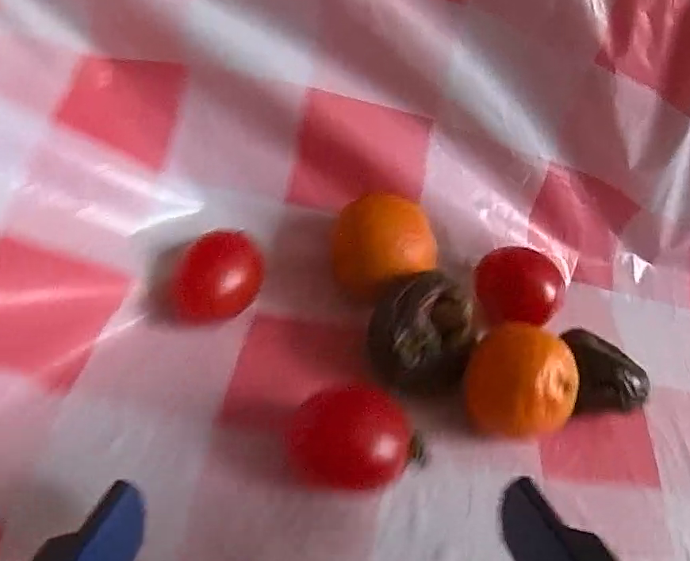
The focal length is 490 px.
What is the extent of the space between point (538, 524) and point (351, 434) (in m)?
0.059

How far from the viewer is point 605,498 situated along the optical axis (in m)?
0.143

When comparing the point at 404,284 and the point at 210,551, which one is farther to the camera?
the point at 404,284

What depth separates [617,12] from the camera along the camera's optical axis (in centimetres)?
15.4

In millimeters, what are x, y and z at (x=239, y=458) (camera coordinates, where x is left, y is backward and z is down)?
(33, -144, 55)

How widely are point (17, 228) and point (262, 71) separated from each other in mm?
117

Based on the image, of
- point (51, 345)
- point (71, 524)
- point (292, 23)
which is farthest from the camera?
point (292, 23)

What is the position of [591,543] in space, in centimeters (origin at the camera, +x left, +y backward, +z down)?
(-4.7, -7.2, 4.7)

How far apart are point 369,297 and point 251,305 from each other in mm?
49

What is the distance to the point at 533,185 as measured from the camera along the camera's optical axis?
8.46 inches

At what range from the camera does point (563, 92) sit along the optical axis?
184 mm

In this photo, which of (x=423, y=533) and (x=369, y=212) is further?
(x=369, y=212)

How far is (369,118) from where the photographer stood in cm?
20.3

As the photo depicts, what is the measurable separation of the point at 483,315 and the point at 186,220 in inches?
5.22

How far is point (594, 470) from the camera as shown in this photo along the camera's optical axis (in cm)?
15.2

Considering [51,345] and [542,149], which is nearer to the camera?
[51,345]

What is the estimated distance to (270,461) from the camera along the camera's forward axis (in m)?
0.144

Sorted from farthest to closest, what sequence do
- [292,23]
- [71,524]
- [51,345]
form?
[292,23] → [51,345] → [71,524]

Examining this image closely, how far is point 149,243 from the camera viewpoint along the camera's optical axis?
0.622 feet

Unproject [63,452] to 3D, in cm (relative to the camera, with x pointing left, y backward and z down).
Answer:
(9.4, -13.5, 5.4)

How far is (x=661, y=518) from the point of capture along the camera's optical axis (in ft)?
0.451

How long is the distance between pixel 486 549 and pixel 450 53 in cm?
18.4

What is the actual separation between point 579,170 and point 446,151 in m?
0.064
